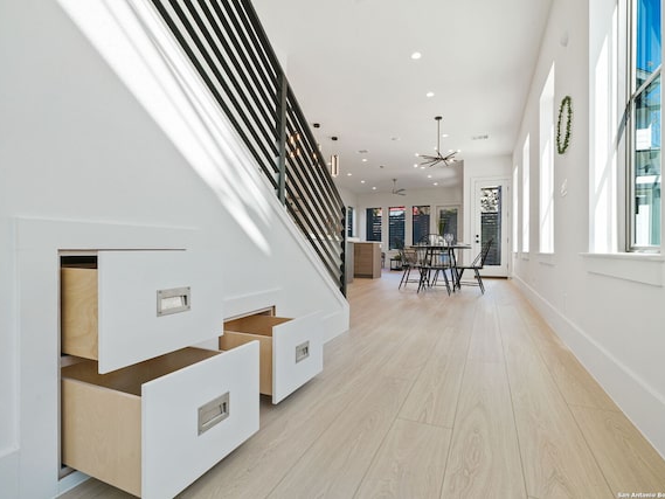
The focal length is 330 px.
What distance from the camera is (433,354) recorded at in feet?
6.91

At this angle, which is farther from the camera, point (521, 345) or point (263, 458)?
point (521, 345)

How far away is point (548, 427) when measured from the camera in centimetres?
123

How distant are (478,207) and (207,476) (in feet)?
28.0

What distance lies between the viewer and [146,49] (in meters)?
1.18

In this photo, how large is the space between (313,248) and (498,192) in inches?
284

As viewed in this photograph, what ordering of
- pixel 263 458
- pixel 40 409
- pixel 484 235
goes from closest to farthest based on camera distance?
pixel 40 409
pixel 263 458
pixel 484 235

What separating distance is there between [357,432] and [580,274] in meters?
1.87

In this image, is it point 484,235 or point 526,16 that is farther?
point 484,235

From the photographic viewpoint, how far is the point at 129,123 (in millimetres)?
1133

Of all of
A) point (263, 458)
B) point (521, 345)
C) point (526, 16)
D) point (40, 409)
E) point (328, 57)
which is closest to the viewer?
point (40, 409)

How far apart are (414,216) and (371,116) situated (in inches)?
301

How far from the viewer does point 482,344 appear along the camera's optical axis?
235 cm

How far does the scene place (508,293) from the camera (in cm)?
513

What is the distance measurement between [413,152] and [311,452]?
26.1ft

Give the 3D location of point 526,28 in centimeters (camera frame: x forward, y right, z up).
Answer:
(344, 206, 235)

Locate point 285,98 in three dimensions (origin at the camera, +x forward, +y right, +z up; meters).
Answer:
(2.13, -0.30, 0.97)

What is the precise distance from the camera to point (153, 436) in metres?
0.79

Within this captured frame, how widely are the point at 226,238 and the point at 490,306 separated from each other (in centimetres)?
345

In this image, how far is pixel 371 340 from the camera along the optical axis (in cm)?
245

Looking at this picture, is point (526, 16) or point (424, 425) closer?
point (424, 425)

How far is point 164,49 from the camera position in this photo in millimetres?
1237

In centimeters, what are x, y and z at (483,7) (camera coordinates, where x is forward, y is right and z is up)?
(311, 145, 231)
